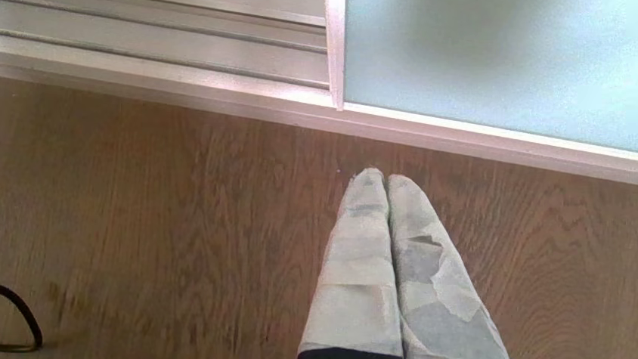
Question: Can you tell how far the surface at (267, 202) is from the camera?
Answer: 23.3 inches from the camera.

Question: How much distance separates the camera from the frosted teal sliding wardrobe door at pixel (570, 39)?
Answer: I'd say 14.2 inches.

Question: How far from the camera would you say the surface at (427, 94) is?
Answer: About 19.2 inches.

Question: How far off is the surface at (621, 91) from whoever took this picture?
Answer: Roughly 16.4 inches from the viewpoint.

